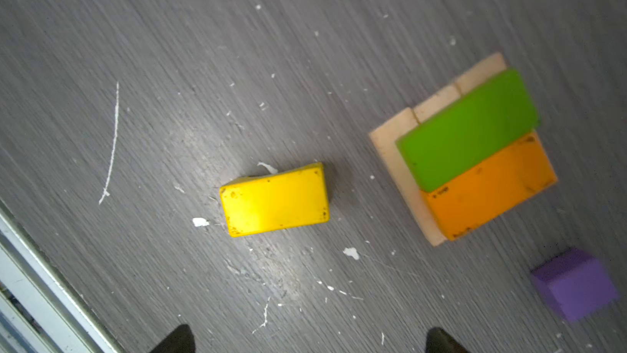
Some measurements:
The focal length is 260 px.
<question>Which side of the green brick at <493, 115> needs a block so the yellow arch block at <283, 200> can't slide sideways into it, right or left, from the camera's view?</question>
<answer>Left</answer>
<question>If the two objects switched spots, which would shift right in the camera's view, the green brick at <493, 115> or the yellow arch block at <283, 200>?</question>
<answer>The yellow arch block</answer>
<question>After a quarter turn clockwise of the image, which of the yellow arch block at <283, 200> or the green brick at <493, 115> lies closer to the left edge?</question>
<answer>The yellow arch block</answer>
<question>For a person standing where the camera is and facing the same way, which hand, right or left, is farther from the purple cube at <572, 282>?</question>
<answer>Left</answer>
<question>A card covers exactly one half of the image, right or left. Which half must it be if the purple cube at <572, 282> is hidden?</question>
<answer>Right</answer>
